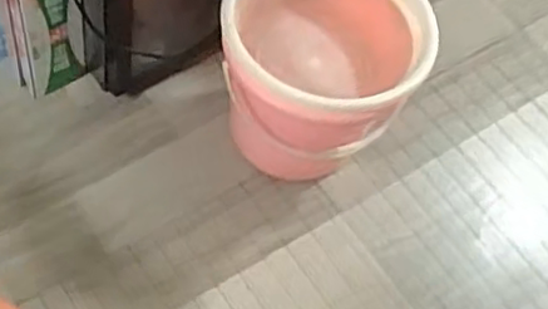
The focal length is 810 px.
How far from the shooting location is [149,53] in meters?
1.489

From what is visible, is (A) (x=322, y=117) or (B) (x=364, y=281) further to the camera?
(B) (x=364, y=281)

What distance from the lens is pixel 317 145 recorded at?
1.406 meters

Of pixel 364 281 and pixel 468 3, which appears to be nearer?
pixel 364 281

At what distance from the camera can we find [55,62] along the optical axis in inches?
58.34

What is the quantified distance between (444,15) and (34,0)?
896 millimetres

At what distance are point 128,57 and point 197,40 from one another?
0.432 ft

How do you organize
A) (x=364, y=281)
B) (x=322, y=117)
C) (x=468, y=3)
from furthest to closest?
(x=468, y=3) > (x=364, y=281) > (x=322, y=117)

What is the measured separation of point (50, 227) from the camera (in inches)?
54.94

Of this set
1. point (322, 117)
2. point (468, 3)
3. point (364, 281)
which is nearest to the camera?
point (322, 117)

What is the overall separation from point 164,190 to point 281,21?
36.2 centimetres

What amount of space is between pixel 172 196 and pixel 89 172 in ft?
0.522

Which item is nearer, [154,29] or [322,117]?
[322,117]

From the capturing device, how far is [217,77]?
162.6 centimetres

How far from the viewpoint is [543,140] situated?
1708mm

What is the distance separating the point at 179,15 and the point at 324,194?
42.6cm

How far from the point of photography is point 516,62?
179.7 cm

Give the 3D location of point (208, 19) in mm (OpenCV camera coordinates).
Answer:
(-121, -249, 1494)

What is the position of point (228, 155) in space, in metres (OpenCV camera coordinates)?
(-0.085, 0.001, 1.509)

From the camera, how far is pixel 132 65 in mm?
1481

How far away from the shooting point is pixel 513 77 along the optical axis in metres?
1.769

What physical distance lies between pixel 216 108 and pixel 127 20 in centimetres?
24.8

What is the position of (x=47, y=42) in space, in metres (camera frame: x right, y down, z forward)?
(-0.399, -0.199, 1.386)
